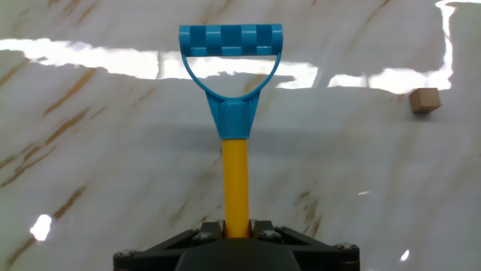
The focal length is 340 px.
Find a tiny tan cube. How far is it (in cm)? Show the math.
Location: (425, 100)
Opposite edges: (423, 88), (427, 112)
Span in pixels = √((427 − 423)² + (112 − 88)²) = 24 px
Physical span ≈ 2.4 cm
Depth = focal length × physical span / span in pixels = 340 × 2.4 / 24 = 34.0 cm
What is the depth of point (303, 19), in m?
0.37
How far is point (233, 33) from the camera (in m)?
0.17
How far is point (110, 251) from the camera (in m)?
0.30
